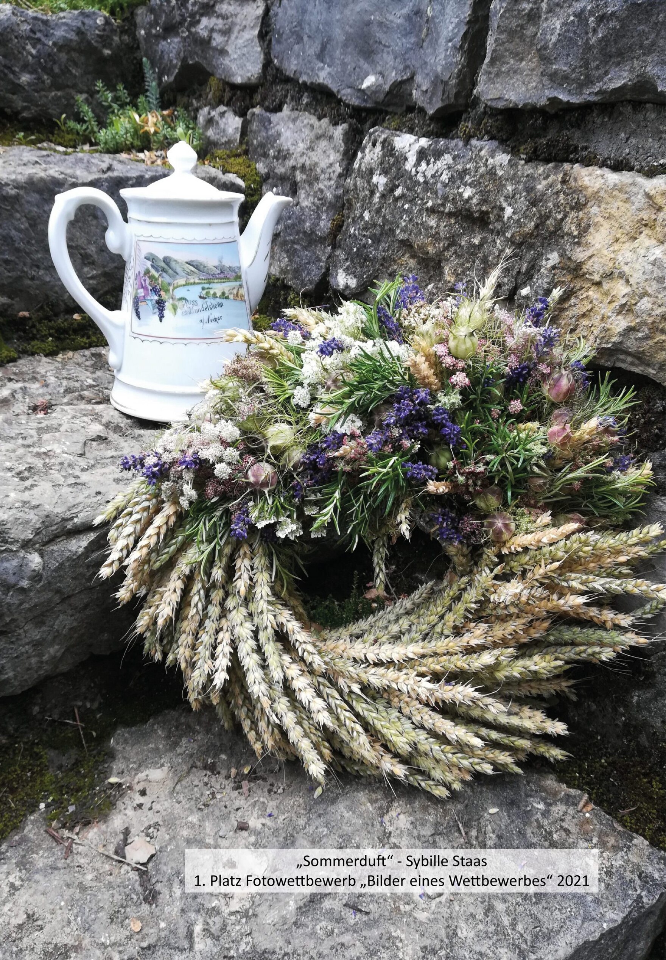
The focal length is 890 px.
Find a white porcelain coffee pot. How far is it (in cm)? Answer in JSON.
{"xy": [172, 281], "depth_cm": 78.6}
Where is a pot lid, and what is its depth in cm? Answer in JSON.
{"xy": [181, 183], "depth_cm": 78.7}
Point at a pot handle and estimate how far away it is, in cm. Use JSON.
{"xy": [68, 273], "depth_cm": 79.4}
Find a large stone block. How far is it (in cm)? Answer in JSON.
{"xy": [305, 181], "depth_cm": 91.9}
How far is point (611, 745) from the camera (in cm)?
71.6
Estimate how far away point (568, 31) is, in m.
0.676
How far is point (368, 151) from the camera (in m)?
0.844
